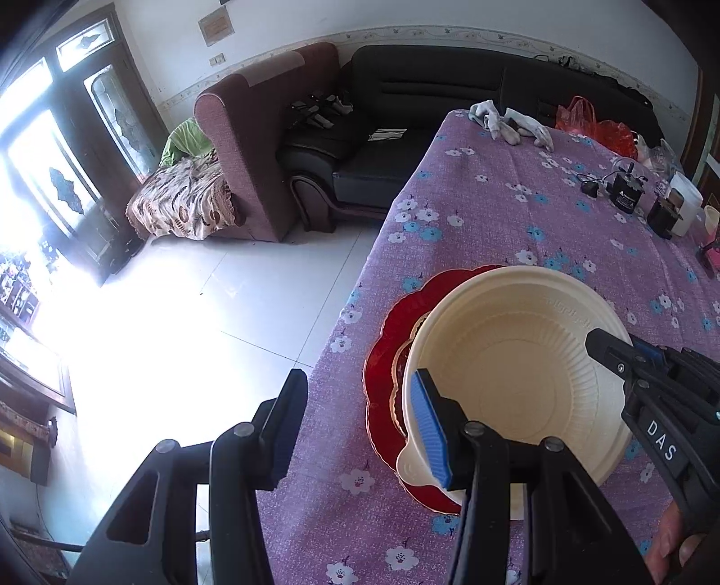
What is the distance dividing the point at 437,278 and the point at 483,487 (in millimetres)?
189

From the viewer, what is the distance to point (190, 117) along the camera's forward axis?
1.865m

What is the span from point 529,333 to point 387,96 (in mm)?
1486

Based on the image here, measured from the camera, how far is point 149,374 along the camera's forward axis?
1.166 meters

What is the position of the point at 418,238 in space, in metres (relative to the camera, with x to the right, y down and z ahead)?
(0.066, -0.072, 0.300)

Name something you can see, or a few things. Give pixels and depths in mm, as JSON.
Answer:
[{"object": "red plate", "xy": [382, 360], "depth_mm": 203}]

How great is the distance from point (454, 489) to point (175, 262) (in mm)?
2057

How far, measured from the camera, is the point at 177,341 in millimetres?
1250

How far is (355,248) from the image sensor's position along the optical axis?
1.370 m

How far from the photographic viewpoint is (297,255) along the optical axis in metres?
1.414

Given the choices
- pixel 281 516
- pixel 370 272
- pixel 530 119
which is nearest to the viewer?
pixel 281 516

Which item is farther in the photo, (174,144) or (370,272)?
(174,144)

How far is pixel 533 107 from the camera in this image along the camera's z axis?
2.888ft

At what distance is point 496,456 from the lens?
6.2cm

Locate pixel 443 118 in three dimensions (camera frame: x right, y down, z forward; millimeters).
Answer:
(416, -923, 1110)

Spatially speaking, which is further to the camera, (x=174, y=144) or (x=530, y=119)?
(x=174, y=144)

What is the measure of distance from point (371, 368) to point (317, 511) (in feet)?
0.414

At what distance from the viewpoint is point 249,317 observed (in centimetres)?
125.6
